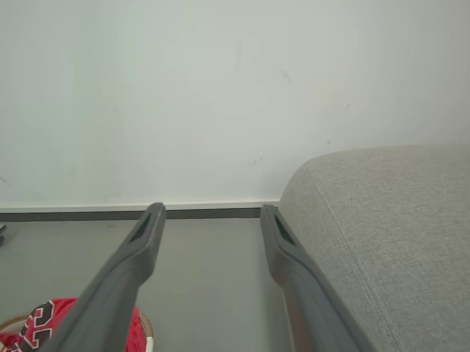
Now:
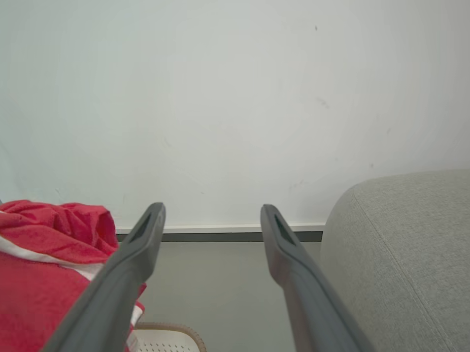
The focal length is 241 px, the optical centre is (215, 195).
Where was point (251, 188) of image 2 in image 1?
[209, 163]
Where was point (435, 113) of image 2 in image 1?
[392, 90]
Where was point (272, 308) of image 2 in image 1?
[228, 284]
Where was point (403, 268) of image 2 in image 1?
[348, 243]
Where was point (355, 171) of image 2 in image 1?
[313, 147]
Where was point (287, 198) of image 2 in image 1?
[246, 173]
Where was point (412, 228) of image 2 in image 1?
[360, 202]
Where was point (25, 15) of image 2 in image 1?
out of view
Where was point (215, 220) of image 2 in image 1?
[172, 196]
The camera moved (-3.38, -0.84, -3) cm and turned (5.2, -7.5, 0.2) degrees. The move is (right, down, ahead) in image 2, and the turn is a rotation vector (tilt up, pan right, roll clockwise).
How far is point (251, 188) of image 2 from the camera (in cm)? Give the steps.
In image 1: (209, 163)
Lens distortion: small
Without the rotation = (209, 163) rotated by (-5.2, 7.5, -0.2) degrees = (241, 185)
Parallax in x = 241 − 251 = -10 px
Pixels from centre = 241 − 215 = 26 px
Depth = (focal length × move right − pixels from centre × move ahead) / parallax = (241 × (-3.38) − 26 × (-3)) / (-10) = (-814.58 − (-78)) / (-10) = -736.58 / (-10) = 73.7 cm
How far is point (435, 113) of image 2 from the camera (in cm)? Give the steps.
In image 1: (392, 90)
Lens distortion: too large to triangulate
Estimated depth ≈ 54.8 cm
